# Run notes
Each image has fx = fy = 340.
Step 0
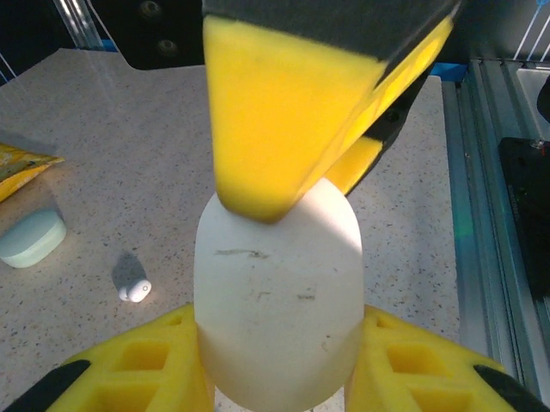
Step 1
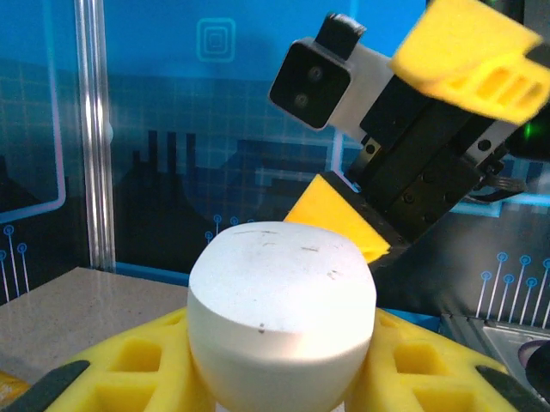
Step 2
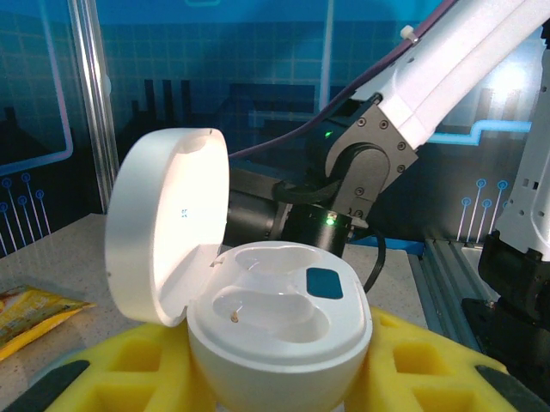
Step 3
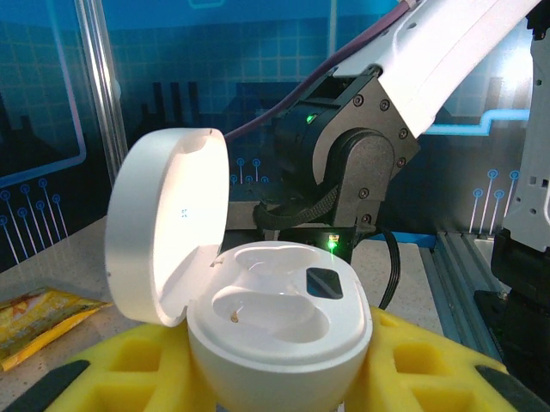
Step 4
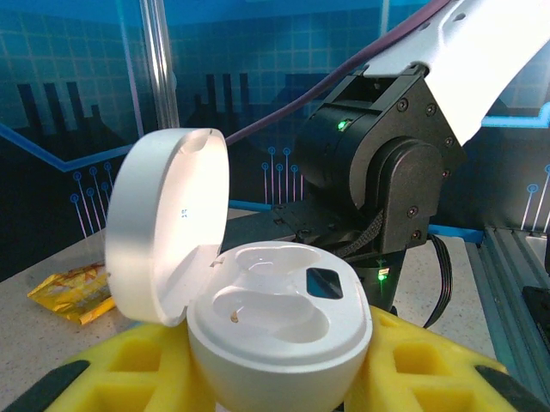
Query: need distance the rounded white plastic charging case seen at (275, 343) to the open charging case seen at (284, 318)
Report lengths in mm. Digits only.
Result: 9
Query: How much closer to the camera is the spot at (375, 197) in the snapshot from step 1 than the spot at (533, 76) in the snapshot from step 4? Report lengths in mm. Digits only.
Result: 355
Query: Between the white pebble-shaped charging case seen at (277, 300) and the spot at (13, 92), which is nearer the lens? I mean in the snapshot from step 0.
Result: white pebble-shaped charging case seen at (277, 300)
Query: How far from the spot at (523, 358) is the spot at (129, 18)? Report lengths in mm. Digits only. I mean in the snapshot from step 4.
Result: 893
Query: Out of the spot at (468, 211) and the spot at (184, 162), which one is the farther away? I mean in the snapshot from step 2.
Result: spot at (468, 211)
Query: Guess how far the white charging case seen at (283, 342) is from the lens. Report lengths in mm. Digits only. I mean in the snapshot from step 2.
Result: 61
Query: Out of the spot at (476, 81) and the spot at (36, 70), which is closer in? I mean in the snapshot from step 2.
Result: spot at (476, 81)
